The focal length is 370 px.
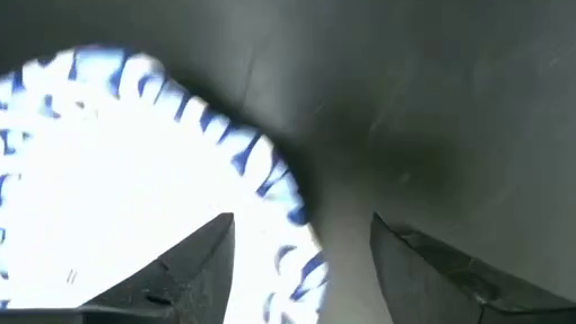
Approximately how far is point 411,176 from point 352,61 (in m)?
0.058

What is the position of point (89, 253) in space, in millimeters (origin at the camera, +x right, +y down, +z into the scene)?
(-99, 46, 179)

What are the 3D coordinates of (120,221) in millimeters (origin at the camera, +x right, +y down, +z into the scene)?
(-81, 29, 173)

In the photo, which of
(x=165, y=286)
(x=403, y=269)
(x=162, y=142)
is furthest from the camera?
(x=162, y=142)

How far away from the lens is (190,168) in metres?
0.144

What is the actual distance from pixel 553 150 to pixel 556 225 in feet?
0.108

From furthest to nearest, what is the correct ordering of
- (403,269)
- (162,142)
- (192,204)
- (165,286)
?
(192,204)
(162,142)
(403,269)
(165,286)

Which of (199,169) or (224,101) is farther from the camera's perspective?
(224,101)

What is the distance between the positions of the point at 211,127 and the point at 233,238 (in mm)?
39

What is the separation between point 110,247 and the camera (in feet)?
0.583

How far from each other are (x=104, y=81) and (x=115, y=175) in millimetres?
51

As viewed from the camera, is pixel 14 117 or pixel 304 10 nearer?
pixel 14 117

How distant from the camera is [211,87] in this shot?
17.3 centimetres

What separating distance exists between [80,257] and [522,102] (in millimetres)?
218

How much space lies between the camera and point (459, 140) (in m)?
0.163

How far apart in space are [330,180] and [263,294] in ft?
0.193

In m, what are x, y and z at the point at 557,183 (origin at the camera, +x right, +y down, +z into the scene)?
(0.116, 0.009, 0.161)

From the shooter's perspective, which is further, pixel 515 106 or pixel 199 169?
pixel 515 106

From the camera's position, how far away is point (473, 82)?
0.160 m

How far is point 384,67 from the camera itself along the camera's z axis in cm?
16.3

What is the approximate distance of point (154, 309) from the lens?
5.5 centimetres

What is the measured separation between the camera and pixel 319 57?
0.545 feet

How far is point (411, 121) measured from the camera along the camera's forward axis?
165 mm
